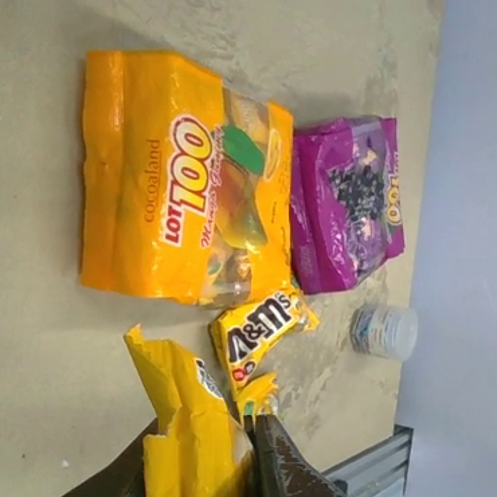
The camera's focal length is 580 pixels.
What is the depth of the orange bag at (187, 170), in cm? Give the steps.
Actual size ≈ 13.2 cm
Edge pixels: (186, 304), (188, 59)
Size in pixels = √((188 - 186)² + (304 - 59)²) = 245 px
Depth = focal length × actual size / size in pixels = 580 × 13.2 / 245 = 31.2 cm
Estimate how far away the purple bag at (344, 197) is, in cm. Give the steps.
Actual size ≈ 13.9 cm
Edge pixels: (340, 119), (350, 289)
Size in pixels = √((350 - 340)² + (289 - 119)²) = 170 px
Depth = focal length × actual size / size in pixels = 580 × 13.9 / 170 = 47.4 cm
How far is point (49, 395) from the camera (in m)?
0.344
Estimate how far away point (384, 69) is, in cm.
61.3
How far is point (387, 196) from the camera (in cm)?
54.2
